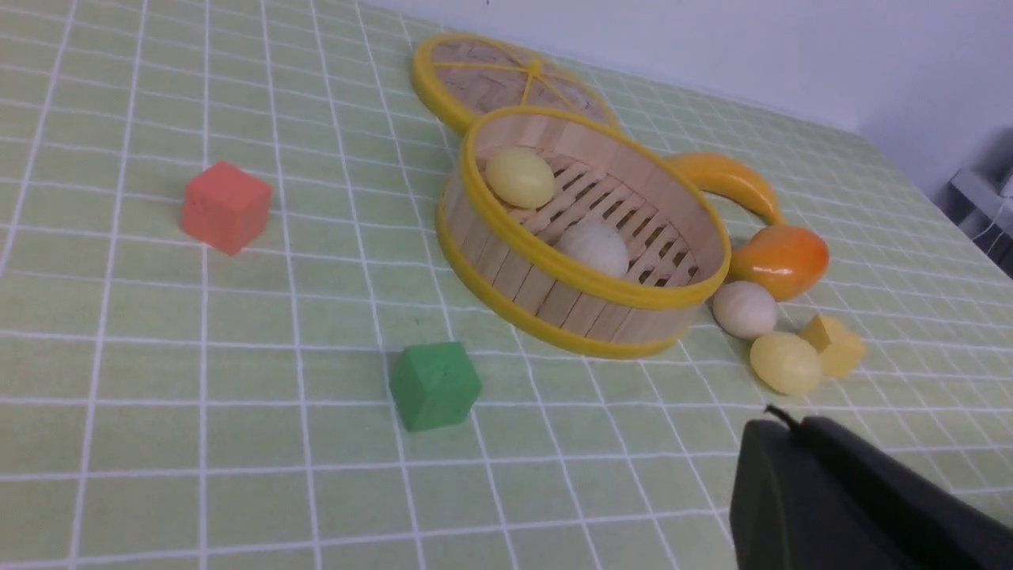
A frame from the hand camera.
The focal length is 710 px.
If the basket located at (610, 317) rested centered on top of the green cube located at (434, 377), would it hide the green cube located at (434, 377) from a camera looking straight down? Format: JSON
=> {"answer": "yes"}
Which would hide a larger part of the camera image when carried close to the lens, the basket located at (610, 317) or the green cube located at (434, 377)? Format: JSON
=> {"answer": "the basket"}
